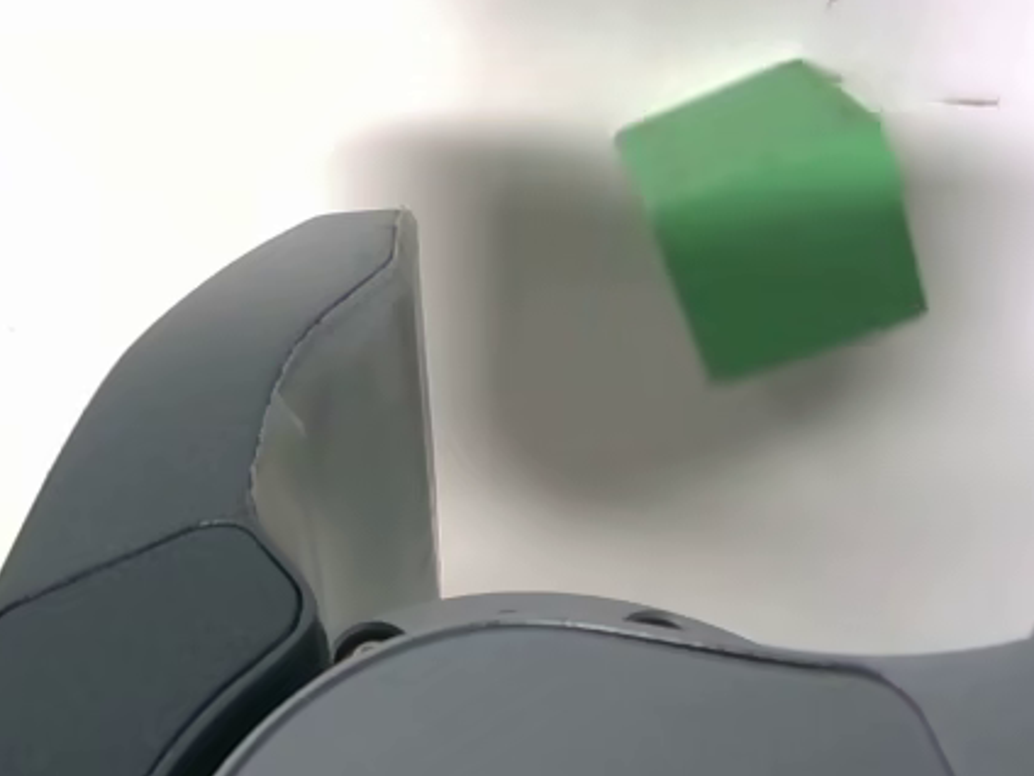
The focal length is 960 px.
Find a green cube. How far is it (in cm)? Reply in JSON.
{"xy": [766, 179], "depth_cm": 15.8}
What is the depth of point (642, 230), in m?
0.204
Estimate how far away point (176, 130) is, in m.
0.199
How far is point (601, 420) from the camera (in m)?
0.230
